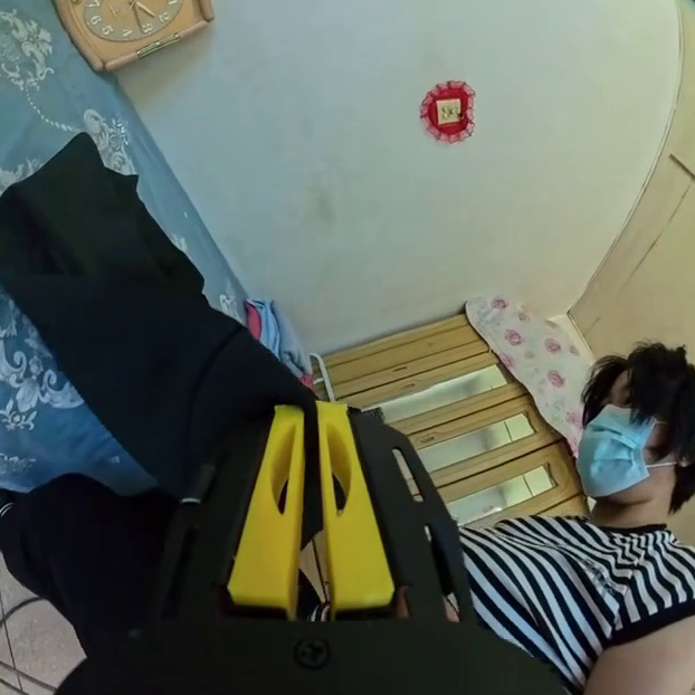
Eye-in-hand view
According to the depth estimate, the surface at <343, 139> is 1.22 meters from the camera.
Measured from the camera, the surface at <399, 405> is 2.25 meters away.
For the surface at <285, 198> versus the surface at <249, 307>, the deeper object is the surface at <249, 307>.
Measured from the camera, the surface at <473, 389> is 2.24 meters away.
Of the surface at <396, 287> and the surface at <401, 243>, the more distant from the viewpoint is the surface at <396, 287>.
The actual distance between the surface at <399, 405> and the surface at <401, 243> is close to 1.11 meters.
